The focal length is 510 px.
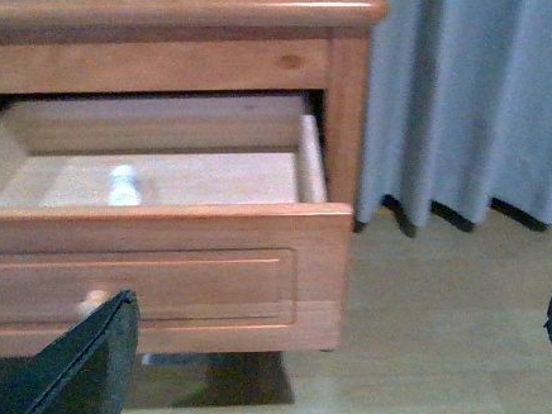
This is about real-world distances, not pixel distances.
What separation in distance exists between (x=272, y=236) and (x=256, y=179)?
212 mm

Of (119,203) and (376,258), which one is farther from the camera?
(376,258)

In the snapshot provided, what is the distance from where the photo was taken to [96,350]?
0.084 metres

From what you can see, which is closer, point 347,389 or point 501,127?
point 347,389

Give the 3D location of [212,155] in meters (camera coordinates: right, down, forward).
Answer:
(-0.076, -0.062, 0.607)

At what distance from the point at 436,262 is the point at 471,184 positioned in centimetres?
17.0

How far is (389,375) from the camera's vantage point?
71.9 centimetres

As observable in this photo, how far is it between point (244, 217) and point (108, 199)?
0.777 ft

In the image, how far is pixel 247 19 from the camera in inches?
18.55

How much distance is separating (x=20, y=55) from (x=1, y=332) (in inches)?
10.48

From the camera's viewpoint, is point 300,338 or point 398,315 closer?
point 300,338

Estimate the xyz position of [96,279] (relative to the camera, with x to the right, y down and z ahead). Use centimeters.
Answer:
(-13.4, 5.4, 38.5)

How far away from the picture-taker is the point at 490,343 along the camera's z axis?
30.08 inches

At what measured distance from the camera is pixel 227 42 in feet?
1.607

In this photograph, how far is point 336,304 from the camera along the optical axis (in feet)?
1.327

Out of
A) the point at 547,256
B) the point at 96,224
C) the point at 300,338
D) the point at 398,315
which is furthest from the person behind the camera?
the point at 547,256

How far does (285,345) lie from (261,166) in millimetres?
232

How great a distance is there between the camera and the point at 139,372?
0.731 meters

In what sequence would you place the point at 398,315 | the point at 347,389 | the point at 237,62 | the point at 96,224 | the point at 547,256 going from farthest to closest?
the point at 547,256 > the point at 398,315 > the point at 347,389 > the point at 237,62 > the point at 96,224

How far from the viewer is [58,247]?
0.368m

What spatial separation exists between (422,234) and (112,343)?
95.9 centimetres

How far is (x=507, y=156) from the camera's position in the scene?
0.942 meters

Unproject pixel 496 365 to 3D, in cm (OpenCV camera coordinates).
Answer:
(32.6, 23.3, 73.0)
